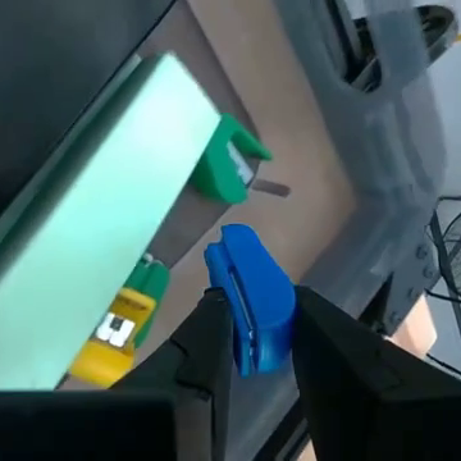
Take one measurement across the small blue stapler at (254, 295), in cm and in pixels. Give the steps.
Physical size ≈ 1.6 cm
Edge pixels: (229, 304), (292, 284)
Apparent size = √((292 - 229)² + (304 - 284)²) = 66 px
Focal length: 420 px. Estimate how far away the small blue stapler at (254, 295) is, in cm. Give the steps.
Depth = focal length · physical size / apparent size = 420 · 1.6 / 66 = 10.2 cm
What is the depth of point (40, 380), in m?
0.098
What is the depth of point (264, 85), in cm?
18.5
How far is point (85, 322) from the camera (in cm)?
10.5
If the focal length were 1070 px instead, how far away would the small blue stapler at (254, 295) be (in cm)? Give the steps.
Depth = focal length · physical size / apparent size = 1070 · 1.6 / 66 = 25.9 cm
